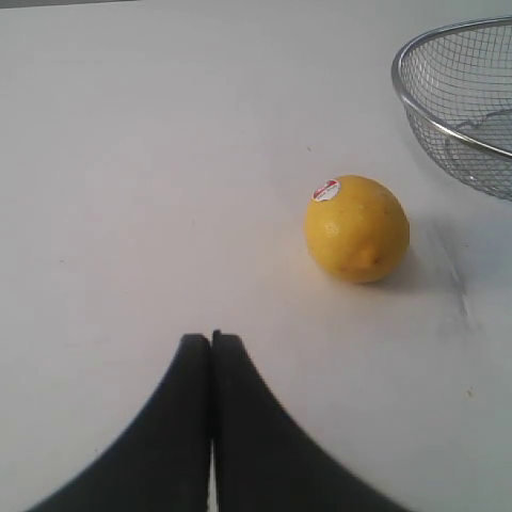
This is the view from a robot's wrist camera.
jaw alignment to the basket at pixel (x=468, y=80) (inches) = right by 8, then up by 1
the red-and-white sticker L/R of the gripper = right
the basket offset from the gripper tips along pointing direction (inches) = 13
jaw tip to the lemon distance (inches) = 7
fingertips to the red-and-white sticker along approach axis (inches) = 7
